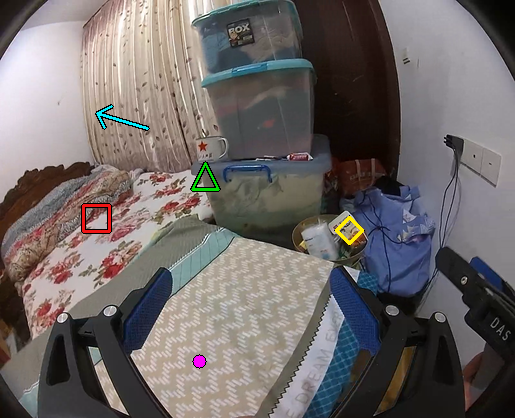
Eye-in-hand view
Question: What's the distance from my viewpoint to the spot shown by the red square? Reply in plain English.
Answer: Roughly 1069 millimeters from the viewpoint.

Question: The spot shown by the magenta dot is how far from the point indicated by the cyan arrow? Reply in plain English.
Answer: My estimate is 2441 millimeters.

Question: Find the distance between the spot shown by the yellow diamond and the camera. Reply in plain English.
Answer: Maybe 511 millimeters.

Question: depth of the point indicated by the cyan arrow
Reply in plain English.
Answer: Around 1447 millimeters.

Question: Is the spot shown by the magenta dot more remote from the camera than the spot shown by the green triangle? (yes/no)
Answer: no

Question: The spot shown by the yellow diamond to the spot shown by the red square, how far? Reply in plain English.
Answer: About 1476 millimeters.

